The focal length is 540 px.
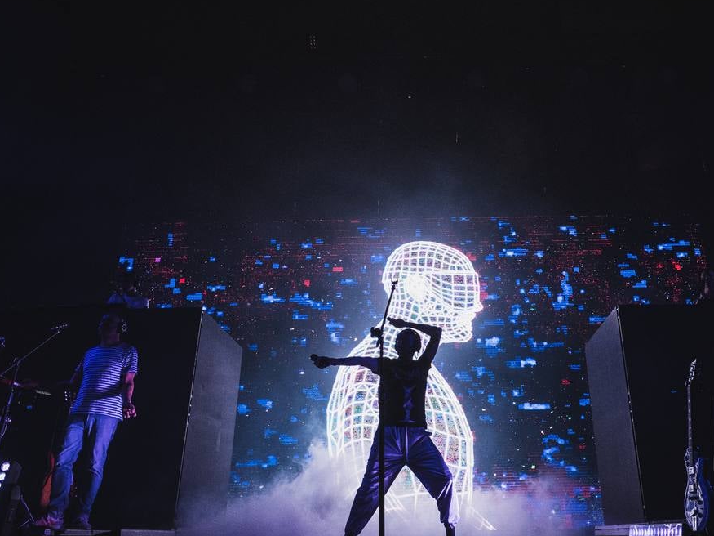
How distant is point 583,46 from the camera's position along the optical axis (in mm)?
6748

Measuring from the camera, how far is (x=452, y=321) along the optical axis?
785 cm

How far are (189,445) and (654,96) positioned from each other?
7.08 m

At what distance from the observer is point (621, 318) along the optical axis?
195 inches

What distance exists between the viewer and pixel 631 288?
8.54m

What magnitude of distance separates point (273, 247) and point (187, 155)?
1949 mm

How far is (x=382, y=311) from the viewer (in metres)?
8.62

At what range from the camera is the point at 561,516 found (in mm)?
7195

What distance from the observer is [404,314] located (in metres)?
7.35

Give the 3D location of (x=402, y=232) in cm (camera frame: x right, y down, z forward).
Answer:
(80, -59, 921)

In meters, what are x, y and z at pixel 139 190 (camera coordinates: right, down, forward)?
(-3.36, -1.17, 8.79)

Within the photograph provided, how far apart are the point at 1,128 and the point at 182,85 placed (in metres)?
2.19

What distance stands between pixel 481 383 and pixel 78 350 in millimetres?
5383

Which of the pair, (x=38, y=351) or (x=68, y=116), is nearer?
(x=38, y=351)

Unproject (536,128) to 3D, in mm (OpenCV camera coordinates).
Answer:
(2729, -2085, 8087)

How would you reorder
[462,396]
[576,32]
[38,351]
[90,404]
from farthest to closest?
[462,396]
[576,32]
[38,351]
[90,404]

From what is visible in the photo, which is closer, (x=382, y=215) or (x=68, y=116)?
(x=68, y=116)

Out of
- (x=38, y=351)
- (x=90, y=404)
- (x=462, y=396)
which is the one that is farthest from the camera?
(x=462, y=396)

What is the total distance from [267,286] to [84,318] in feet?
12.3

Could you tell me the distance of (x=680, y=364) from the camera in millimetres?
4632

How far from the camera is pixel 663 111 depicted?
7.19m

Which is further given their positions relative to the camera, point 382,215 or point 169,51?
point 382,215

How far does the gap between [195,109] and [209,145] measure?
0.78 meters
